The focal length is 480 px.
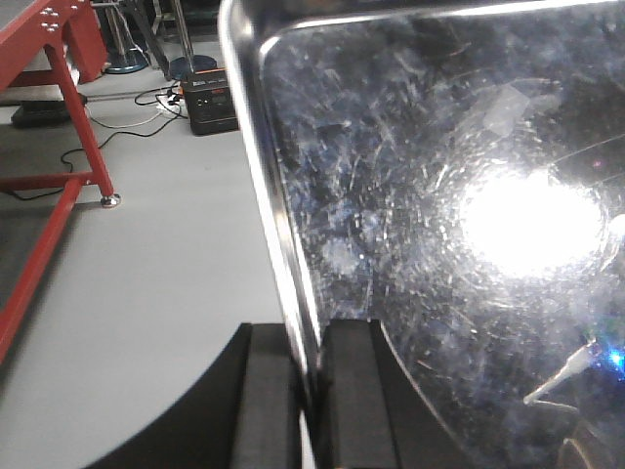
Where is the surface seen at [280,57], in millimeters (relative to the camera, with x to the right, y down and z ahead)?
(-7, -57, 177)

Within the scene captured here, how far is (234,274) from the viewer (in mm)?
1748

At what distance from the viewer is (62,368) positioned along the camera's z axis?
4.730 ft

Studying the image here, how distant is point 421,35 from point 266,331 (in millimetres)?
124

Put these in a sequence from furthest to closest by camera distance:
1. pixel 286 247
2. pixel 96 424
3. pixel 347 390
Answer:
pixel 96 424, pixel 286 247, pixel 347 390

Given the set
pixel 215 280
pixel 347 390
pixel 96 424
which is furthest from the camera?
pixel 215 280

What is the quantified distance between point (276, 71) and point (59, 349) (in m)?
1.58

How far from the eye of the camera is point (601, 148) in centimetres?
18.4

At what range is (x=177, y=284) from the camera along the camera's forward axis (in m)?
1.69

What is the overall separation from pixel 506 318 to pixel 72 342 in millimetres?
1602

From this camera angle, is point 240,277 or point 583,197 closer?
point 583,197

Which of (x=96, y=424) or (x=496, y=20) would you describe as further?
(x=96, y=424)

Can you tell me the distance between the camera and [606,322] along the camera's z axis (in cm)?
16.7

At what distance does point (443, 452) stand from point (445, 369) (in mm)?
90

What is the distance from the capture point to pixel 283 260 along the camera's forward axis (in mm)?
146

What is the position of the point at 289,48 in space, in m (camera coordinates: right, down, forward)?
(-0.004, -0.060, 0.178)

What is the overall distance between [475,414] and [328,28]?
143mm

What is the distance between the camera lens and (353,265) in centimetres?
16.2

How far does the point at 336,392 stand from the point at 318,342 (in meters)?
0.05

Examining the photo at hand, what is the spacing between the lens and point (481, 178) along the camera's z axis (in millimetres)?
170

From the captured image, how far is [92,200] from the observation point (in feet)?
6.94

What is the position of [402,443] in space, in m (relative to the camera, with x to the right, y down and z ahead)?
(0.016, 0.036, 0.075)

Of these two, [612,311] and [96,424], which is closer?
[612,311]
